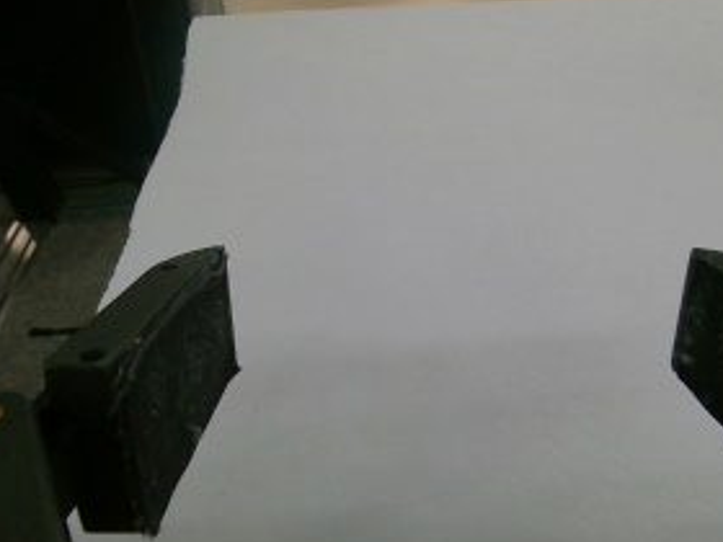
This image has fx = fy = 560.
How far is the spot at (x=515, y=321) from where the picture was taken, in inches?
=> ~6.8 in.
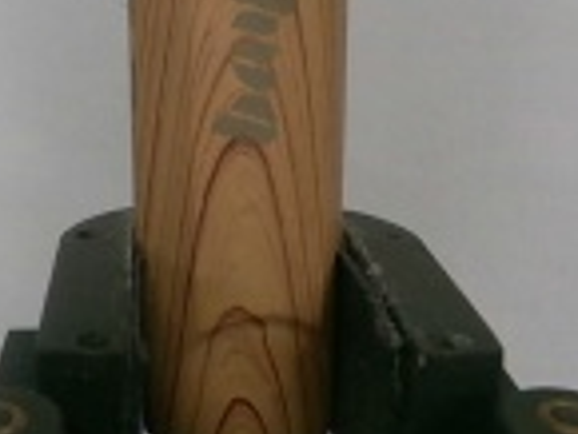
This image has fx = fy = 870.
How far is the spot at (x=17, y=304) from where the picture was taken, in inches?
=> ~5.8 in.
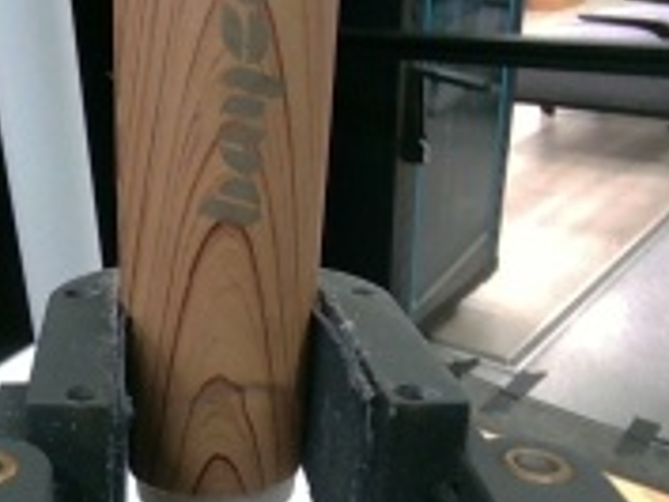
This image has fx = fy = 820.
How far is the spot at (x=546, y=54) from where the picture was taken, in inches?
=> ~46.0 in.
